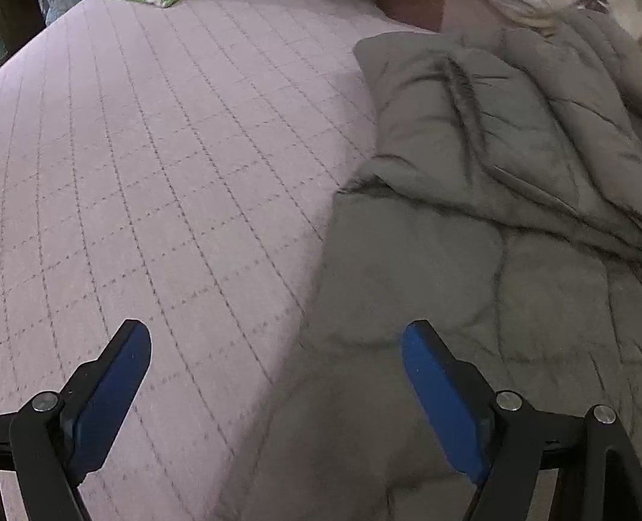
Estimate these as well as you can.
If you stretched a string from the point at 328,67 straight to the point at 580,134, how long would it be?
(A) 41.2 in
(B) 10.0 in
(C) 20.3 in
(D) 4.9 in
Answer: B
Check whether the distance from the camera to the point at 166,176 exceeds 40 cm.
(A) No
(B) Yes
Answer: A
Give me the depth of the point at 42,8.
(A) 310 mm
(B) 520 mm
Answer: B
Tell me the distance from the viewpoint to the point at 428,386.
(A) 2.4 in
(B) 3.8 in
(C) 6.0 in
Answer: B
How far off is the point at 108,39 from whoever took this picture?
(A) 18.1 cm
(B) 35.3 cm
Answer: B
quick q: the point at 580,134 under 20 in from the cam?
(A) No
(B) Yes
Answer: B
